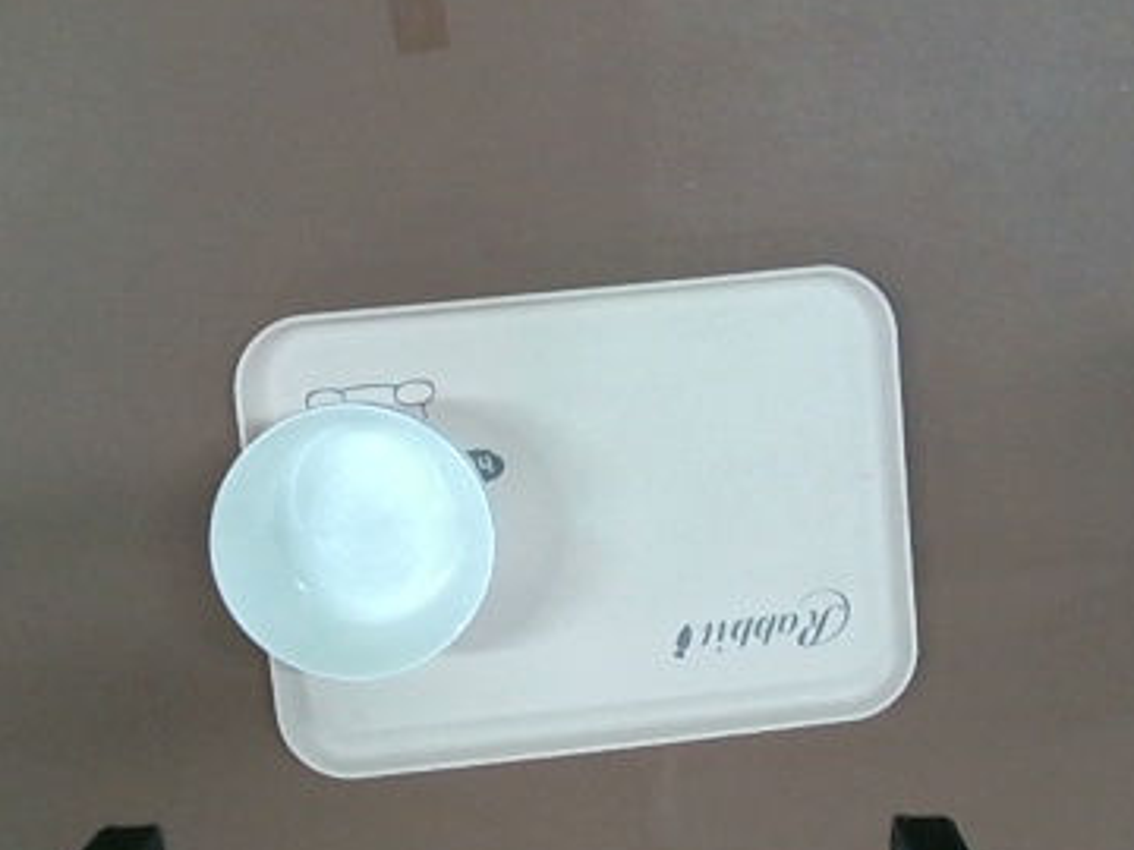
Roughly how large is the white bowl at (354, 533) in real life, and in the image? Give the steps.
Physical size ~ 11.9 cm
Edge pixels: (212, 541), (492, 541)
Size in pixels = 492 - 212 = 280 px
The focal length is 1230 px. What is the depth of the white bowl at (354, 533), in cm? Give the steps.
Distance = focal length * physical size / size in pixels = 1230 * 11.9 / 280 = 52.3 cm
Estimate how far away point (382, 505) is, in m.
0.556
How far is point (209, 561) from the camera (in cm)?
57.1
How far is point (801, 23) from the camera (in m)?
0.562
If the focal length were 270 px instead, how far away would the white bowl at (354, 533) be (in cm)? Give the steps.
Distance = focal length * physical size / size in pixels = 270 * 11.9 / 280 = 11.5 cm
